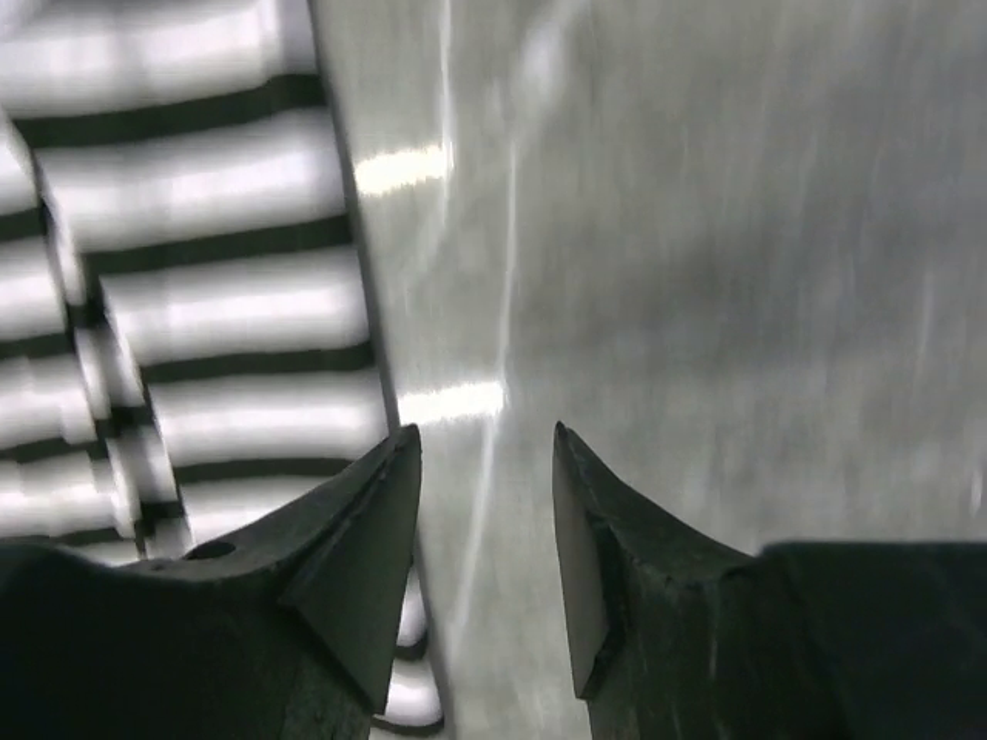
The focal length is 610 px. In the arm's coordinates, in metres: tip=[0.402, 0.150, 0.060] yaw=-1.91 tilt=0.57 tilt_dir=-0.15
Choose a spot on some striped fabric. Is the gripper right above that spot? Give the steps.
Striped fabric: at (190, 378)
Going straight down, the gripper lands at: (508, 380)
Gap right in the image ~ -0.108 m
Gap up in the image ~ -0.002 m
Image right, in the arm's axes = (cos(yaw), sin(yaw)) = (cos(-1.91), sin(-1.91)) = (-0.333, -0.943)
Image up, in the arm's axes = (-sin(yaw), cos(yaw)) = (0.943, -0.333)
Move = gap right * image right + gap up * image up = -0.108 * (-0.333, -0.943) + (-0.002) * (0.943, -0.333) = (0.034, 0.103) m
Goal = tip + move = (0.402, 0.150) + (0.034, 0.103) = (0.436, 0.253) m
Length of the move = sqrt(0.034**2 + 0.103**2) = 0.108 m
Lined up (within 0.02 m)? 0.108 >= 0.02, so no
